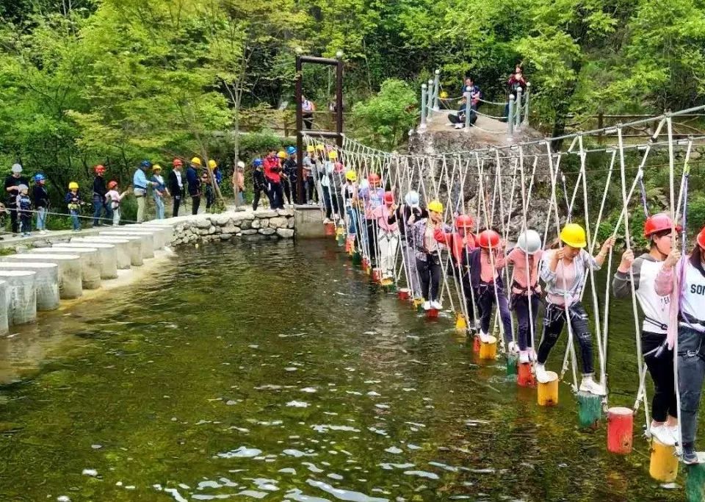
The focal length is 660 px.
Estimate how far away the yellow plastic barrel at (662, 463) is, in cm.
476.2
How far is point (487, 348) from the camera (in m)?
8.04
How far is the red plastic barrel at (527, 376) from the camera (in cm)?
702.7
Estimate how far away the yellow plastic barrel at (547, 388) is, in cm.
642.2
